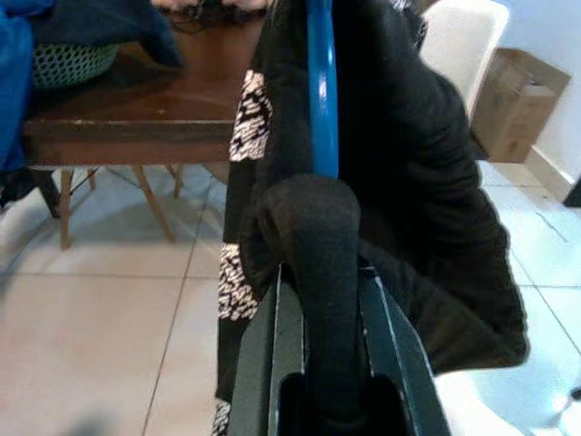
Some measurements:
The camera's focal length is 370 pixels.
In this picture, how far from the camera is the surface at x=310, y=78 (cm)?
about 10.8 cm
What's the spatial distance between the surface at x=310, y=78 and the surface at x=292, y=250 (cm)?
about 5.6 cm
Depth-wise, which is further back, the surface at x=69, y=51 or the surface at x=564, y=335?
the surface at x=564, y=335
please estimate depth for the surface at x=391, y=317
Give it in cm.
about 7.6 cm
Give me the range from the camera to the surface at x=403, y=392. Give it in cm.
about 6.2 cm
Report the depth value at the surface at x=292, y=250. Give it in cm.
about 7.9 cm
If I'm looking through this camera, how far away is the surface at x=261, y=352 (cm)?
about 7.0 cm
